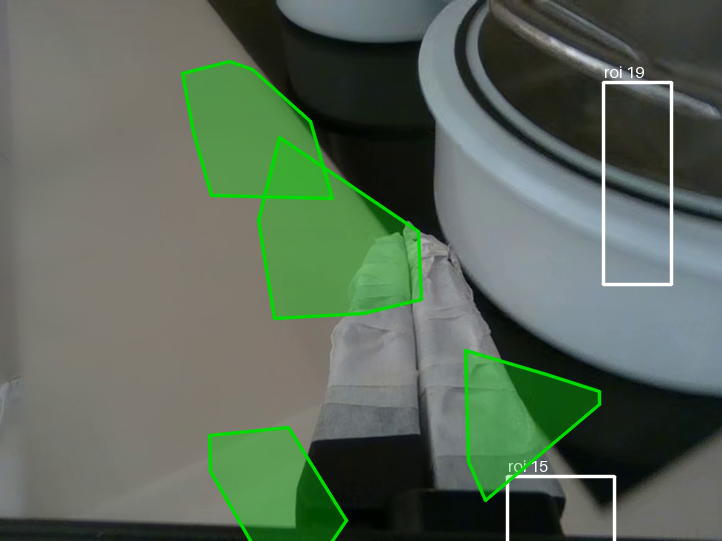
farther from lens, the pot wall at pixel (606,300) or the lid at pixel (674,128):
The lid.
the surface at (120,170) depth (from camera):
44.5 centimetres.
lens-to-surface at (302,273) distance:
34.1 centimetres.
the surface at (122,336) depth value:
32.4 centimetres.
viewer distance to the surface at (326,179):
41.5 centimetres.
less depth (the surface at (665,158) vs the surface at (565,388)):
The surface at (565,388).
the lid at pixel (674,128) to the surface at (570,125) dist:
8.0 centimetres.
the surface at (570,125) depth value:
39.7 centimetres.
